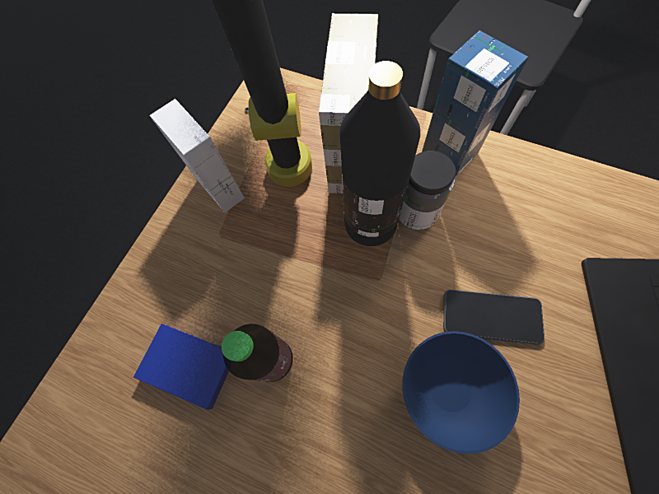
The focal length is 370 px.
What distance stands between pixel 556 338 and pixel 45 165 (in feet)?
7.364

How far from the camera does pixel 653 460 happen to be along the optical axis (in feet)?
1.515

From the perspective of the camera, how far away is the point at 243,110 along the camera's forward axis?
724 mm

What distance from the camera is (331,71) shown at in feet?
1.577

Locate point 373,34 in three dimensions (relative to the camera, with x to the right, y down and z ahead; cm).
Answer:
(6.0, -29.0, 50.0)

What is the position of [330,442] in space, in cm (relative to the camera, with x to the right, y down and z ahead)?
(0.2, 26.7, 50.2)

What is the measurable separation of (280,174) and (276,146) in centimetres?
6.2

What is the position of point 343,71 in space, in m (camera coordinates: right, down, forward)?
(0.019, -0.229, 0.479)

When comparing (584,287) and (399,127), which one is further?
(584,287)

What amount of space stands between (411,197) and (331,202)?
0.161m

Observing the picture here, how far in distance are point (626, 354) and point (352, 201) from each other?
0.435m

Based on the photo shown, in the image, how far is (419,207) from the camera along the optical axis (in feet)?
1.747

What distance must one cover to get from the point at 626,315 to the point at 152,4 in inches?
108.75

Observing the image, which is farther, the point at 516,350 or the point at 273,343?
the point at 516,350

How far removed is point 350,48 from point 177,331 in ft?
1.547

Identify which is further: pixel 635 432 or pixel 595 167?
pixel 595 167

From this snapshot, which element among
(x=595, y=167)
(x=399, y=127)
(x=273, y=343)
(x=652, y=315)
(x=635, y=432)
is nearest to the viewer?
(x=399, y=127)

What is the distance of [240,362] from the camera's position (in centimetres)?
39.6

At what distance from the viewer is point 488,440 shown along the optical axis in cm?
45.5

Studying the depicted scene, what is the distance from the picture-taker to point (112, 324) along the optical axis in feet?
1.907

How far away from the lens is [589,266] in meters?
0.557

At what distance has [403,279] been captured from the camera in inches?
22.81

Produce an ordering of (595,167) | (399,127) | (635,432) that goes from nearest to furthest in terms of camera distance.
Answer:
(399,127) < (635,432) < (595,167)
